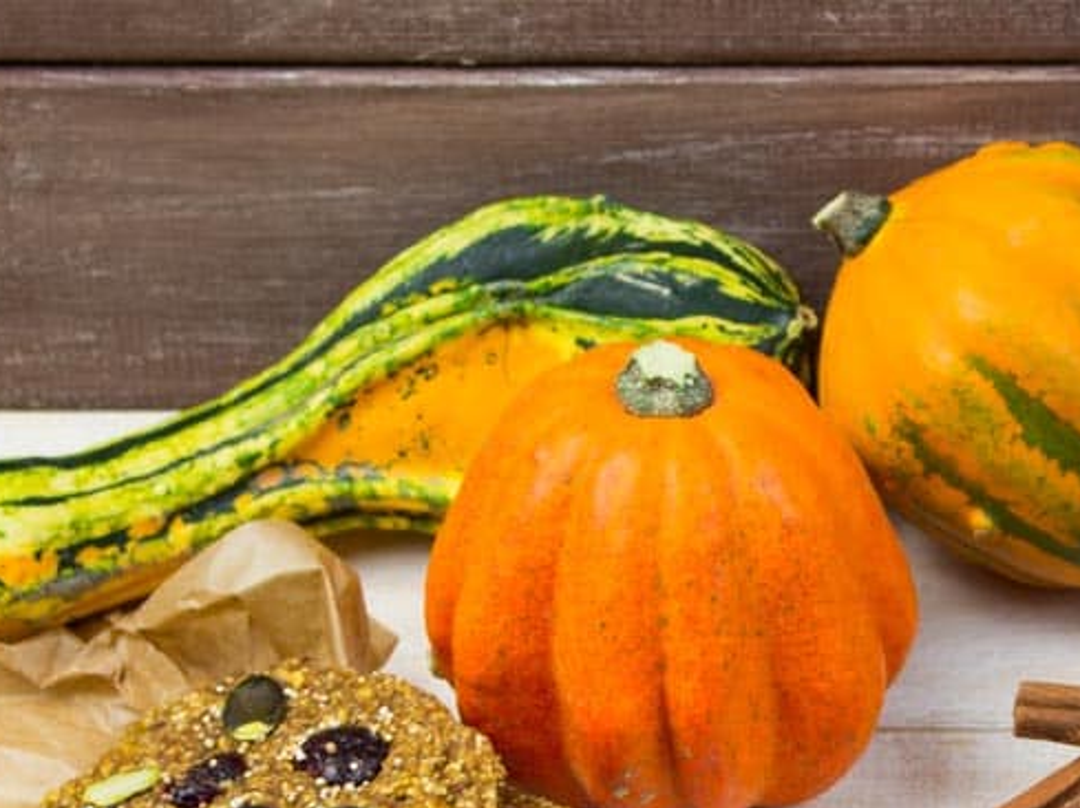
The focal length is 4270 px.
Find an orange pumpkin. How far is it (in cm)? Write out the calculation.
Location: (668, 588)
Edges: (544, 376), (800, 800)
Size in the image = sqrt((800 - 544)**2 + (800 - 376)**2) = 495 px
Real size ~ 8.8 cm
Depth = focal length * real size / size in the image = 4270 * 8.8 / 495 = 75.9 cm
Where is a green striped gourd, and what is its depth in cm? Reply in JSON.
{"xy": [347, 409], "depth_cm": 82.4}
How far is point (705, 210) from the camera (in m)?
0.85
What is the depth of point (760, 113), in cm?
83.6
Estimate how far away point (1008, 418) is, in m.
0.79
